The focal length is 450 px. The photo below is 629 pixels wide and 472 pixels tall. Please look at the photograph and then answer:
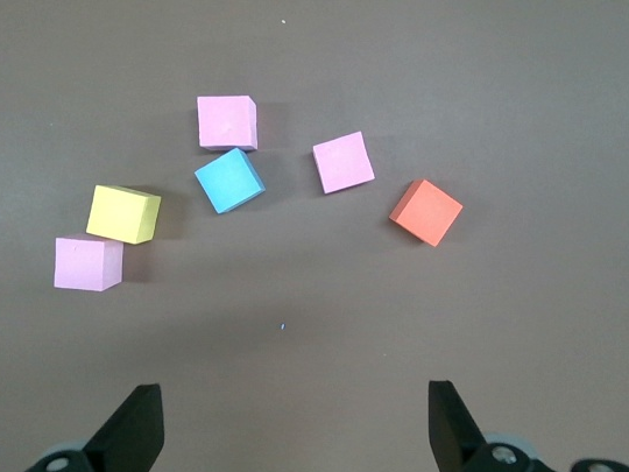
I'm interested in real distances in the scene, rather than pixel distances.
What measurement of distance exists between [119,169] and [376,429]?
0.507m

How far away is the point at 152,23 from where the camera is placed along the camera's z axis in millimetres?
592

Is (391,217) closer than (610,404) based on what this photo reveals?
Yes

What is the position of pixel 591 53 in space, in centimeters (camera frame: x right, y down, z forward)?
(37.1, -24.5, 58.4)

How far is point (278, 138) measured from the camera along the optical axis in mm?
605

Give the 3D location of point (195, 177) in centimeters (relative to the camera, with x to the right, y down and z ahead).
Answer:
(-16.1, -7.9, 61.2)

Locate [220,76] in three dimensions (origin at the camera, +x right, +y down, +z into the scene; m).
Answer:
(-0.125, -0.213, 0.598)

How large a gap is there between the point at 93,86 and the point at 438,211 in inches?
18.96

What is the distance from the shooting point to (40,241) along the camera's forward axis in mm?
623

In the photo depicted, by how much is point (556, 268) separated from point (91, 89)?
0.677m

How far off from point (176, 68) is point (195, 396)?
0.451 m

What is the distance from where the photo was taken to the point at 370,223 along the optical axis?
0.612m

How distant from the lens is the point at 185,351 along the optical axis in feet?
2.077

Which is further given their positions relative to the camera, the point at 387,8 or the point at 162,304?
the point at 162,304

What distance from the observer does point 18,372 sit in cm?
63.8

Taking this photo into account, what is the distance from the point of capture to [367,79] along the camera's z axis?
59.4cm

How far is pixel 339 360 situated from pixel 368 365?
0.041 meters

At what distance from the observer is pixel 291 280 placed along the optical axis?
62.1cm

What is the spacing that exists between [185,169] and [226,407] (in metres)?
0.335

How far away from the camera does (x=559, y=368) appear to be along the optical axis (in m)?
0.625
